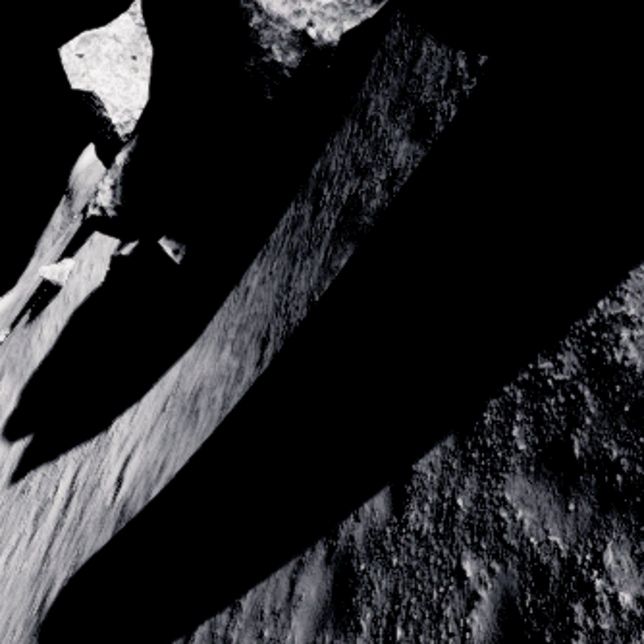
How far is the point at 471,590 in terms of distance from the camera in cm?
440

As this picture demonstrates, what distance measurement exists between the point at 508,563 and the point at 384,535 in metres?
1.73

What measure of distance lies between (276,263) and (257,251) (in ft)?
8.42

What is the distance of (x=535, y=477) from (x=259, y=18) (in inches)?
504

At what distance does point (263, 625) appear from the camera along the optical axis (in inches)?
279

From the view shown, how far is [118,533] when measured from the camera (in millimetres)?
15450

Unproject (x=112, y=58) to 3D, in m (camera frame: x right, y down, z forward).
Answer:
(-11.35, -14.29, 32.23)

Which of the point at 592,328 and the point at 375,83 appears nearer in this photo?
the point at 592,328

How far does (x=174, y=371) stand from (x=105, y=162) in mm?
20622

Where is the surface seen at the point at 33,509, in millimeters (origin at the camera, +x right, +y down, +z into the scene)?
(-11059, 7086, 23693)

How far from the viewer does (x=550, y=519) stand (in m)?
4.08

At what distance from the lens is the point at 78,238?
133ft

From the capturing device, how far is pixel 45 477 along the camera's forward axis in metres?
24.9

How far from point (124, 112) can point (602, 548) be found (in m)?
34.3

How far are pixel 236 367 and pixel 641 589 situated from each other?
11758 millimetres

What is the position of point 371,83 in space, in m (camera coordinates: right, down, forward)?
(1.15, -5.76, 14.54)

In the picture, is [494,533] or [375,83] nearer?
[494,533]

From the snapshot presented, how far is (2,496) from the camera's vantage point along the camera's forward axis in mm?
27630

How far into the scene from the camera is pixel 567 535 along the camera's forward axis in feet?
12.8

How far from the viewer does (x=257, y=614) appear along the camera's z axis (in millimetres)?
7352

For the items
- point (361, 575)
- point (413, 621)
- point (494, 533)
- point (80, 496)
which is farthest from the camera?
point (80, 496)

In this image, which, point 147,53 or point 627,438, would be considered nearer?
point 627,438

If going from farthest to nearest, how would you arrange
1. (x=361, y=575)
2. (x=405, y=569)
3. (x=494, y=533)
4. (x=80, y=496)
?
(x=80, y=496)
(x=361, y=575)
(x=405, y=569)
(x=494, y=533)
